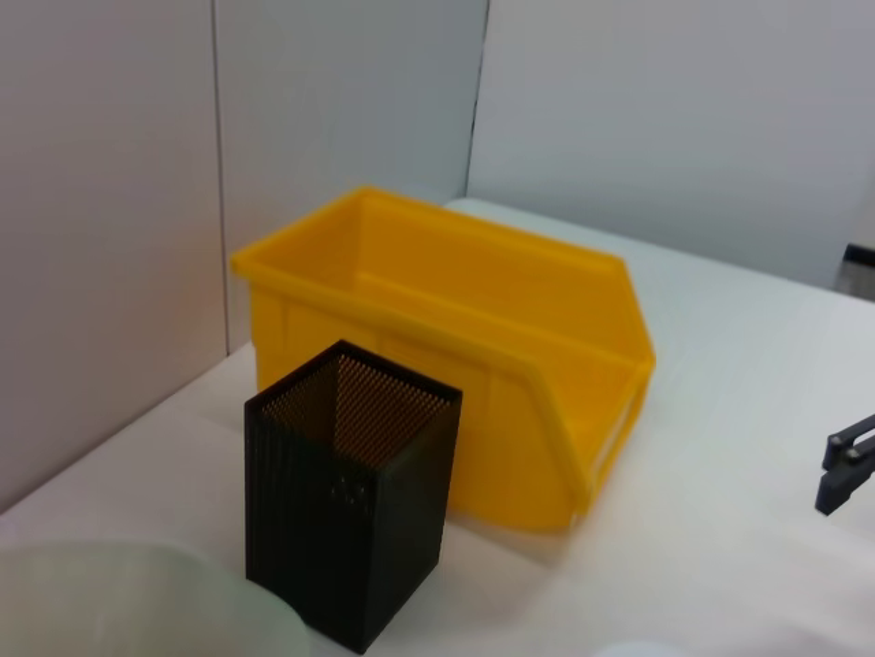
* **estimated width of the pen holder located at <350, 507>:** 4 inches
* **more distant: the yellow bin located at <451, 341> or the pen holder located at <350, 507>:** the yellow bin
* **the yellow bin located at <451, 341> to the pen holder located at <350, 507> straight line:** 4 inches
